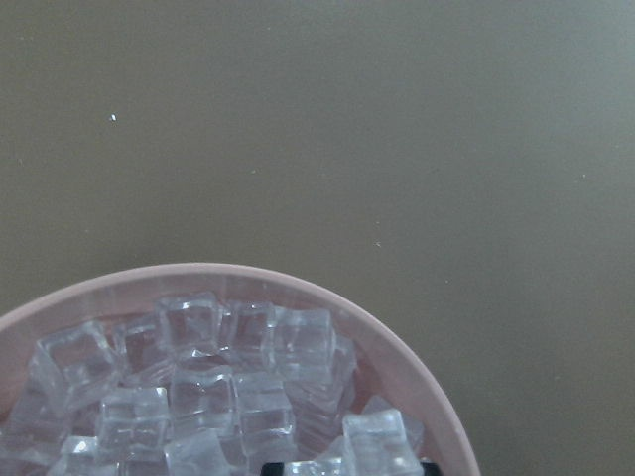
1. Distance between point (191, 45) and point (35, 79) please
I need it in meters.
0.086 meters.
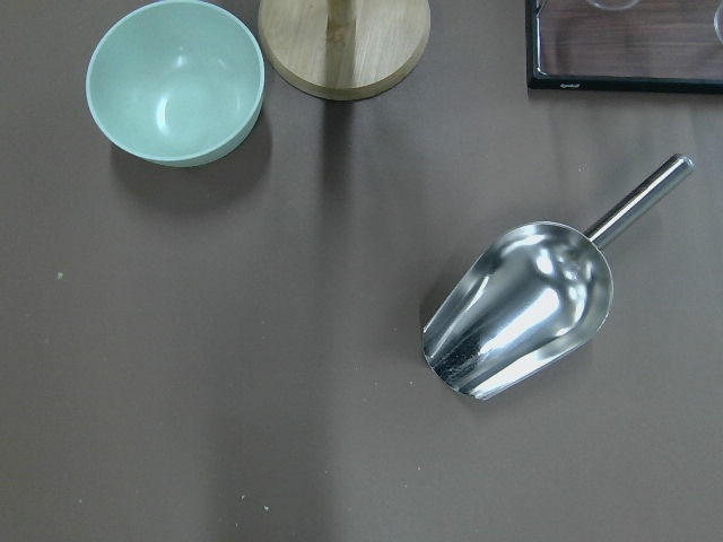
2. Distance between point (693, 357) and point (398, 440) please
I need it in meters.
0.243 meters.
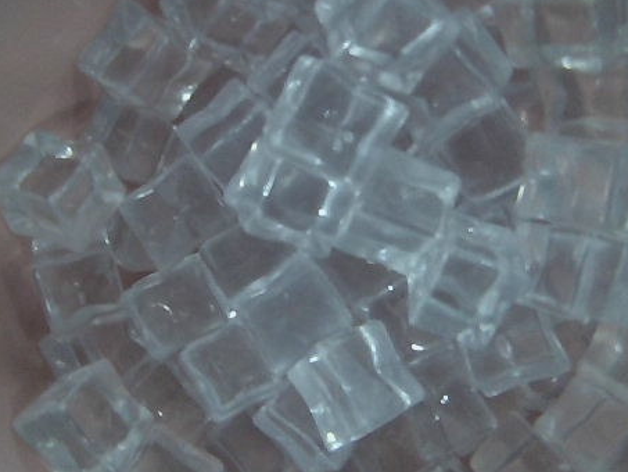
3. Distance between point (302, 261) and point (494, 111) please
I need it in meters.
0.057 meters.
